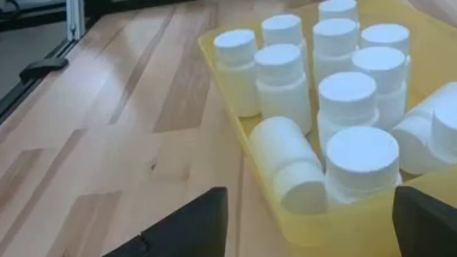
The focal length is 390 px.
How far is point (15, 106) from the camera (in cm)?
45.9
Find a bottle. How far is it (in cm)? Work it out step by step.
Position in the image: (282, 79)
Edges: (258, 92), (307, 86)
Size in pixels = sqrt((307 - 258)^2 + (92 - 86)^2) = 49 px
Actual size: about 3.8 cm
Depth = focal length * actual size / size in pixels = 390 * 3.8 / 49 = 30.2 cm
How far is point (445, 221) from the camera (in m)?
0.08
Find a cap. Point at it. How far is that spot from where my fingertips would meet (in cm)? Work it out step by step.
Where the fingertips would meet: pixel (313, 200), depth: about 10.9 cm
Cap: pixel (233, 42), depth: about 32.6 cm
Ahead = object depth - fingertip depth = 32.6 - 10.9 = 21.7 cm
Right of the fingertips: about -4.5 cm
Down from the fingertips: about -9.5 cm
Straight-line distance = sqrt(ahead^2 + right^2 + down^2) = sqrt(21.7^2 + (-4.5)^2 + (-9.5)^2) = 24.1 cm
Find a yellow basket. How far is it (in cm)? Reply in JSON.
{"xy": [340, 241], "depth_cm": 19.1}
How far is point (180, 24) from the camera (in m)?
0.60
